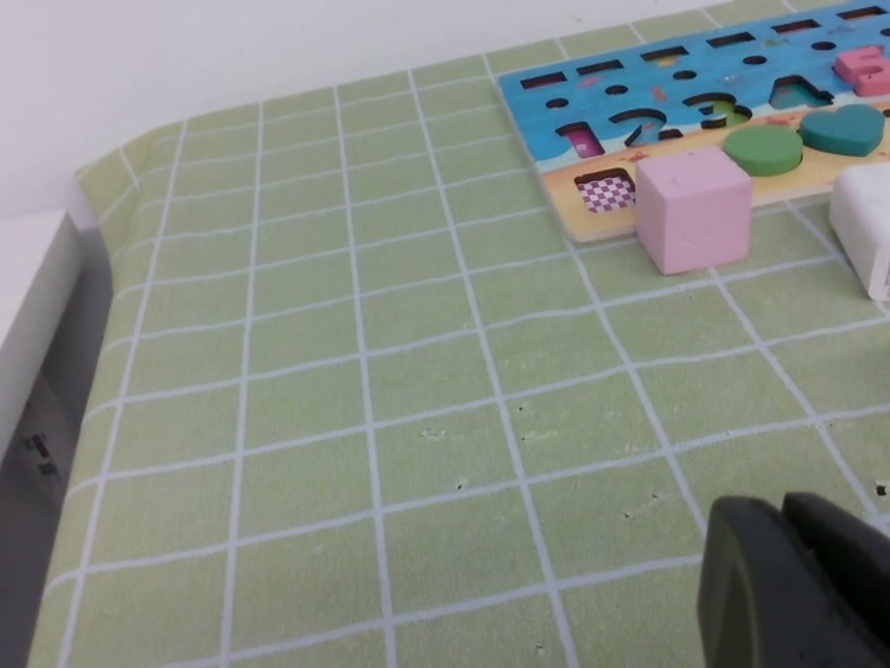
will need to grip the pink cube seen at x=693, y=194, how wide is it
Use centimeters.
About 4.7 centimeters across.
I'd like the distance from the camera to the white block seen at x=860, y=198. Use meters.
Looks like 0.326 meters.
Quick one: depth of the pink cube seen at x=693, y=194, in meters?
0.328 meters from the camera.
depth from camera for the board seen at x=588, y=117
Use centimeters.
That's 45.9 centimeters.
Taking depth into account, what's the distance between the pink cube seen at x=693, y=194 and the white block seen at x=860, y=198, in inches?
Around 2.5 inches.
